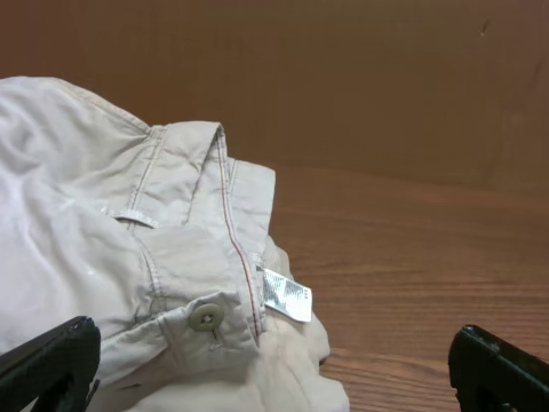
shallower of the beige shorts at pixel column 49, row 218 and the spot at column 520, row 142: The beige shorts at pixel column 49, row 218
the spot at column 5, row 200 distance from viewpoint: 21.2 cm
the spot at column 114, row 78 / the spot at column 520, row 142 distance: 64.7 cm
